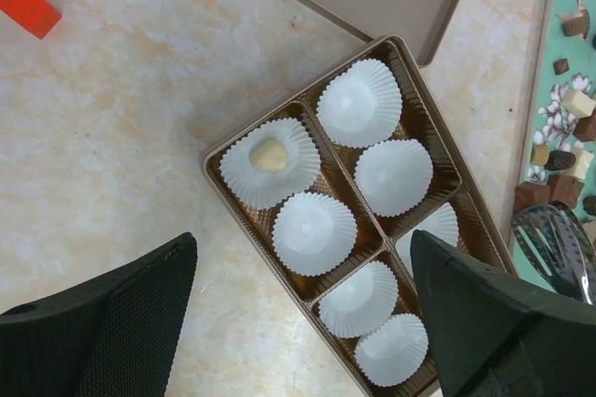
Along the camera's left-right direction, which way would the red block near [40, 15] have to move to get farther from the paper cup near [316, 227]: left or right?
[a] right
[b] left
b

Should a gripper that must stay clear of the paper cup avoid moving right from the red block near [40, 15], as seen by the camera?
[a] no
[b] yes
b

